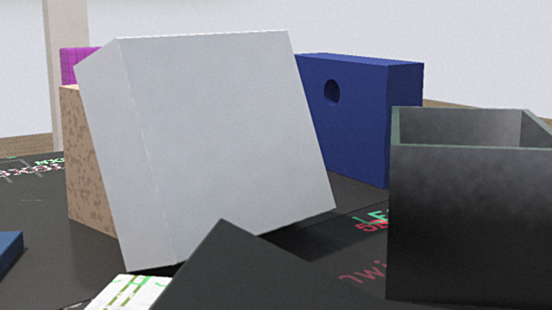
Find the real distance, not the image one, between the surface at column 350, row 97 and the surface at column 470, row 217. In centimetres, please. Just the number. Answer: 20.1
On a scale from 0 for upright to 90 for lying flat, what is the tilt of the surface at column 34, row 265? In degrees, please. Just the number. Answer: 90
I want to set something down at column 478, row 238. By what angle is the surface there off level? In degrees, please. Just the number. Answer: 90
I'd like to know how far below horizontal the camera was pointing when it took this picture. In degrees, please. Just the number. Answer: 13
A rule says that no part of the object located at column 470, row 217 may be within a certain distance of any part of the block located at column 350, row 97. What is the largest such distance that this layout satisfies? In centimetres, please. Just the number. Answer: 6.4
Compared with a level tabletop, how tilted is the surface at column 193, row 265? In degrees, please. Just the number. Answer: 25
